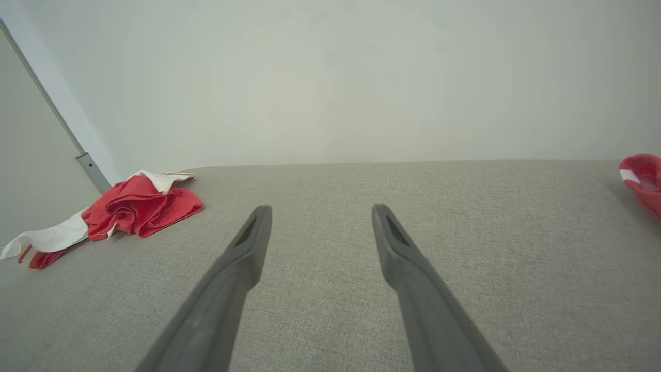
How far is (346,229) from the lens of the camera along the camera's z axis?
0.270 metres

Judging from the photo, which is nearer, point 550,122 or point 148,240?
point 148,240

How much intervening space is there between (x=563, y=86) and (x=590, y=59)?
50 mm

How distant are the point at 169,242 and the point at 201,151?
1.746 feet

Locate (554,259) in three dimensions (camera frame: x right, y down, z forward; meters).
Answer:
(0.179, 0.059, 0.195)

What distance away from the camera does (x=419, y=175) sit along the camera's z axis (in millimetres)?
351

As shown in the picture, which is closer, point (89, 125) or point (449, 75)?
point (449, 75)

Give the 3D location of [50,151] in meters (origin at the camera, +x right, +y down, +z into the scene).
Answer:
(-0.947, -0.115, 0.808)

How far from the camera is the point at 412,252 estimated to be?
0.271ft

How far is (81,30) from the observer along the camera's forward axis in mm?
707

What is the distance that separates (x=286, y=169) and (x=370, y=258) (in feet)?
0.894

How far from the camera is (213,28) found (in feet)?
1.874

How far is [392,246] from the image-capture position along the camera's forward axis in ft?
0.283

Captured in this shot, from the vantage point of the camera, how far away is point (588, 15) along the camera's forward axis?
35.3 centimetres

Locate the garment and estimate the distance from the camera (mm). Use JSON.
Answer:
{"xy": [139, 210], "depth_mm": 352}

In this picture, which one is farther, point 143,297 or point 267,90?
point 267,90

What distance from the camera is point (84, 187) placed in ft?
2.948

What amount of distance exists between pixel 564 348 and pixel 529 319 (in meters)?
0.023
